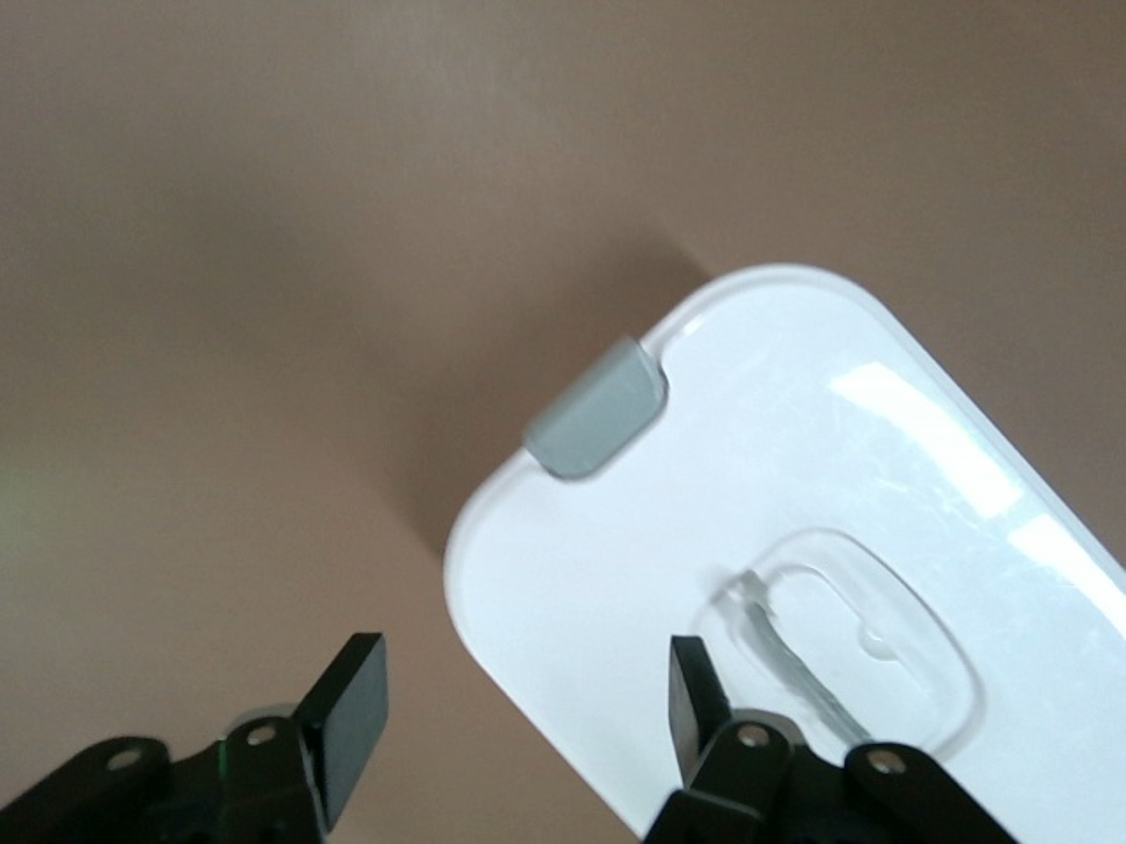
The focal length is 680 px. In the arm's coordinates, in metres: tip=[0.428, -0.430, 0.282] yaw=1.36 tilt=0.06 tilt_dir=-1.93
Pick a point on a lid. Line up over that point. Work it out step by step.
Lid: pixel (771, 484)
Where the gripper would land: (563, 547)
Error right in the picture ≈ 0.089 m
Error up in the picture ≈ 0.027 m
Picture right, in the arm's axes = (cos(yaw), sin(yaw)) = (cos(1.36), sin(1.36)) = (0.209, 0.978)
Picture up, in the arm's axes = (-sin(yaw), cos(yaw)) = (-0.978, 0.209)
Move = error right × picture right + error up × picture up = 0.089 × (0.209, 0.978) + 0.027 × (-0.978, 0.209) = (-0.008, 0.093) m
Target = tip + move = (0.428, -0.430) + (-0.008, 0.093) = (0.420, -0.337) m
Length of the move = √((-0.008)² + 0.093²) = 0.093 m
Lined up before the move (within 0.02 m)? 0.093 ≥ 0.02, so no
